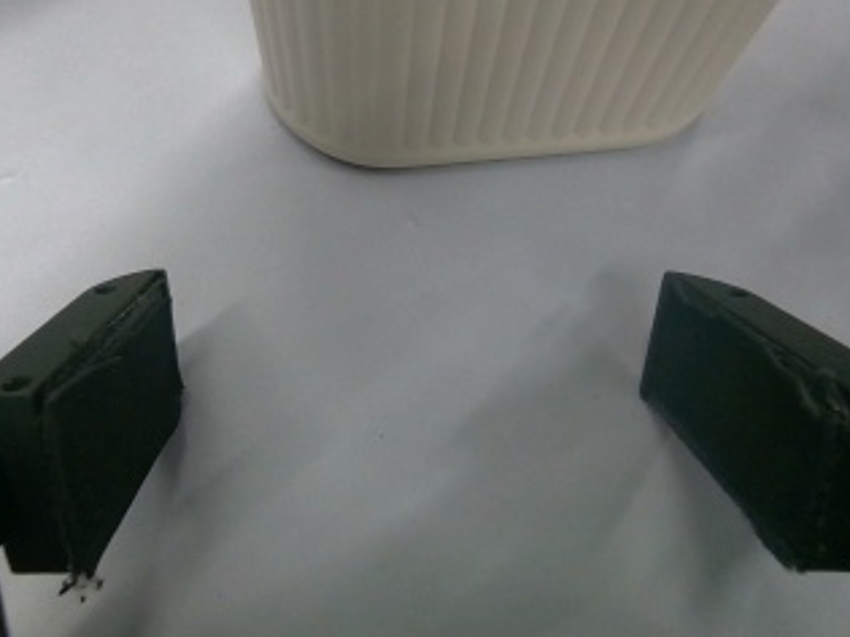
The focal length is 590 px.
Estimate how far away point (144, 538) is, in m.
0.091
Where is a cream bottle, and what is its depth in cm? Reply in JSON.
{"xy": [505, 71], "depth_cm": 10.3}
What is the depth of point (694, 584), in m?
0.090
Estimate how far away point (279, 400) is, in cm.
10.1
